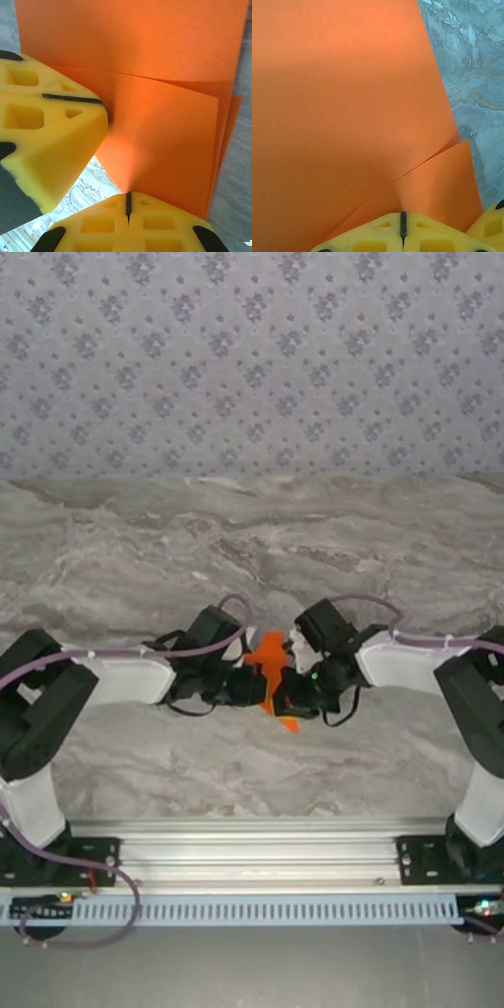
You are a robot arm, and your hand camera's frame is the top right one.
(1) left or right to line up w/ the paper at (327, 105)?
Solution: Left
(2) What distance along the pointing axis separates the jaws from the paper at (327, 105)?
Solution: 0.5 cm
